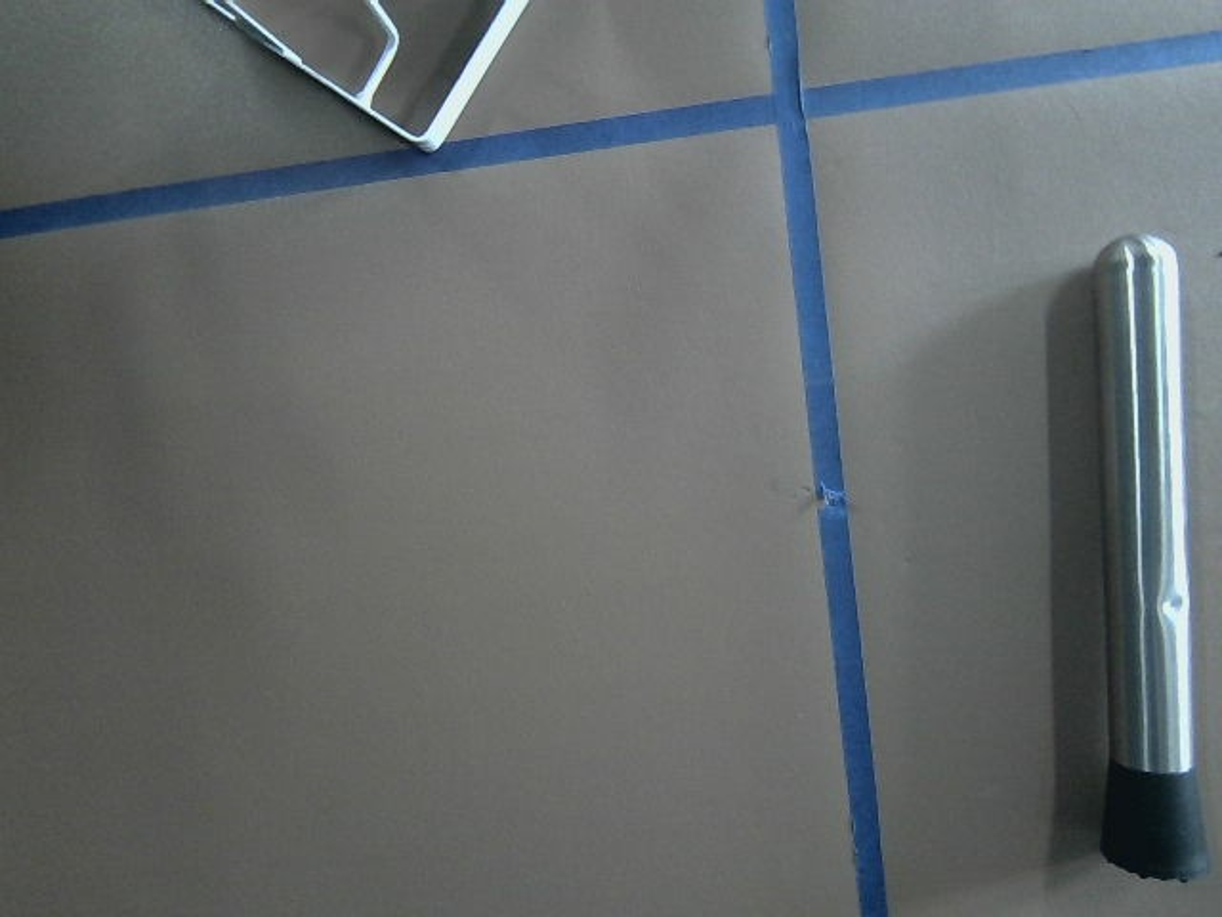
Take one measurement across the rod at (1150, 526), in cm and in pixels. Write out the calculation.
Real size ≈ 20.6 cm
Opposite edges: (1148, 235), (1154, 877)
Apparent size = √((1154 - 1148)² + (877 - 235)²) = 642 px
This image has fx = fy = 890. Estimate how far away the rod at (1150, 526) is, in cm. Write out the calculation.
Distance = focal length · real size / apparent size = 890 · 20.6 / 642 = 28.6 cm
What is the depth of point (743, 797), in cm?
31.9
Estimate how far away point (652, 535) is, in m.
0.313
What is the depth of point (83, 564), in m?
0.327
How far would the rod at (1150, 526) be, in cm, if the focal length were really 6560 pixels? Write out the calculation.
Distance = focal length · real size / apparent size = 6560 · 20.6 / 642 = 210.5 cm
